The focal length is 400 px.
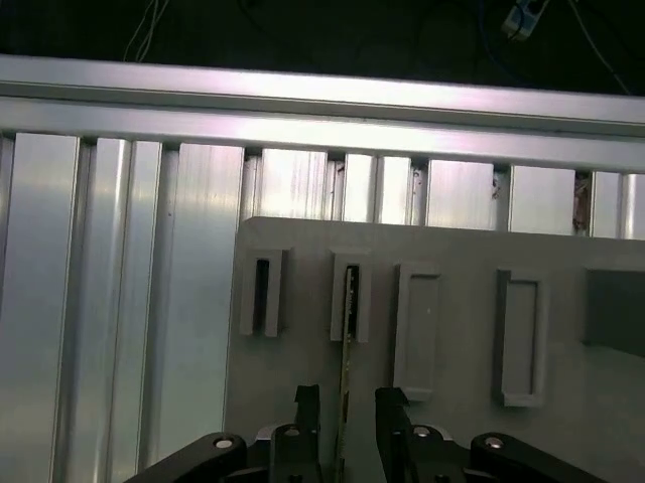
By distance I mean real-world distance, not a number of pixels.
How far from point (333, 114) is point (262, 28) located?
1.00m

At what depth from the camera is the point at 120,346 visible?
0.620ft

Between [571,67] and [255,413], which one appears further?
[571,67]

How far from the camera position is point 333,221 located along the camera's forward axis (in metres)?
0.18

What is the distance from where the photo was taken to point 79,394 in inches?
7.40

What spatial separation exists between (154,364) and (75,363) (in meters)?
0.04

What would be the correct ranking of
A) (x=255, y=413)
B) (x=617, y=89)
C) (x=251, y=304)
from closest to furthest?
(x=251, y=304) → (x=255, y=413) → (x=617, y=89)

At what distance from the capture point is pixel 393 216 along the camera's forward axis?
0.624 ft

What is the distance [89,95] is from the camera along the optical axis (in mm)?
192

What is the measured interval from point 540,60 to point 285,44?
667 millimetres

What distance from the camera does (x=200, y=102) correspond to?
193 millimetres

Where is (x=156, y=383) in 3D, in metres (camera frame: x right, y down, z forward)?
(-0.078, 0.065, 0.189)

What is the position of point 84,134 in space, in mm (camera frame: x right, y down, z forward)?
(-115, -55, 192)

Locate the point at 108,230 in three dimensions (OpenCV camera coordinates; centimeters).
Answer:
(-10.2, -0.8, 19.1)

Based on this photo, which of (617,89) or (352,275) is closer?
(352,275)

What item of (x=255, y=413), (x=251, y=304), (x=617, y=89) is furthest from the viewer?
(x=617, y=89)

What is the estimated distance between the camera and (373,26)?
1.03m

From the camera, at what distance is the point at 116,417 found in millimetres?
188

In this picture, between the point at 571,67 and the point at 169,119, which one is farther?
the point at 571,67

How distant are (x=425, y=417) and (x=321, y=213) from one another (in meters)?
0.10

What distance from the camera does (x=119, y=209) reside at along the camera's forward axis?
0.19 meters

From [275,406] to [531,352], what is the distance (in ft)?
0.38

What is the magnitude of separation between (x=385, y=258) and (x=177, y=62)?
1072 mm
